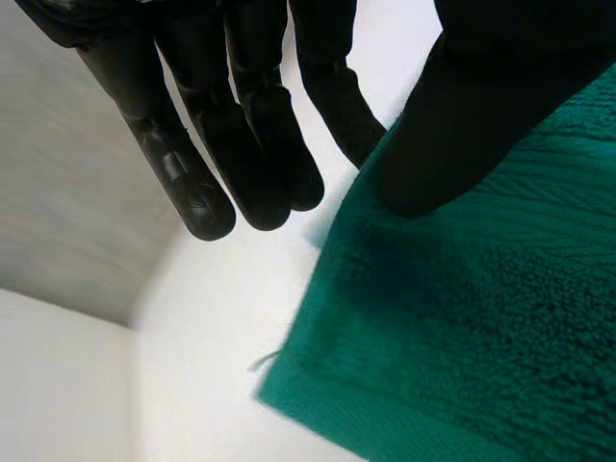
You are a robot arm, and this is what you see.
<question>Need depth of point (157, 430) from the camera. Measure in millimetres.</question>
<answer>~419 mm</answer>
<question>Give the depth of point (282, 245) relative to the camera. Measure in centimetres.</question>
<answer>~43.3 cm</answer>
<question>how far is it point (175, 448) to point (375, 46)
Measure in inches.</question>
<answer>~19.6 in</answer>
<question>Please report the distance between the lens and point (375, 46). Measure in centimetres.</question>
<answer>~45.0 cm</answer>
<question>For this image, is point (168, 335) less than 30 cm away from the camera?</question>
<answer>No</answer>
